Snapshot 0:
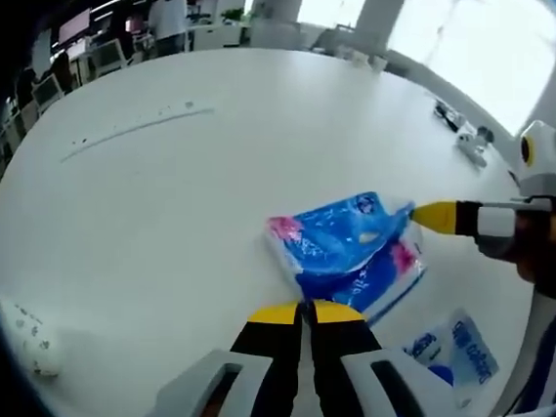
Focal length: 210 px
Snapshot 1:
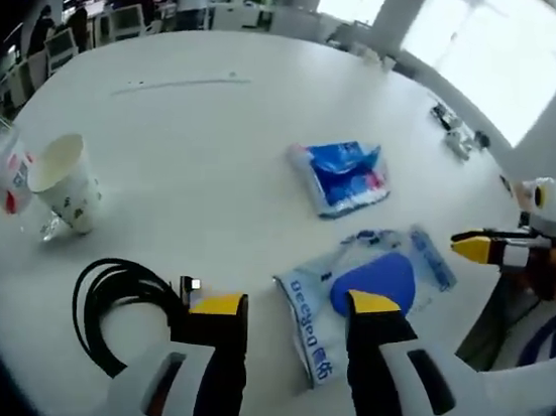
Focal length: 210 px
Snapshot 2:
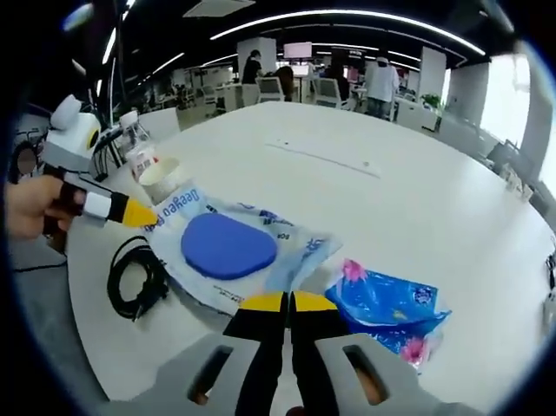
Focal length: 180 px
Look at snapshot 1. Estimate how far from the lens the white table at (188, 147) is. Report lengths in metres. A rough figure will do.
0.25 m
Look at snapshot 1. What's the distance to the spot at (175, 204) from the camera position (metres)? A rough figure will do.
0.20 m
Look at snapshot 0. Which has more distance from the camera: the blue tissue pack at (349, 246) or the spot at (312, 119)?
The spot at (312, 119)
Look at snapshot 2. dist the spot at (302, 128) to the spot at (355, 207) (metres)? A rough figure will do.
0.38 m
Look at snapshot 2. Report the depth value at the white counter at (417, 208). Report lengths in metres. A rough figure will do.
0.26 m
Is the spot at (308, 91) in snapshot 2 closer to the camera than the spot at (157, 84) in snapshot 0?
Nope
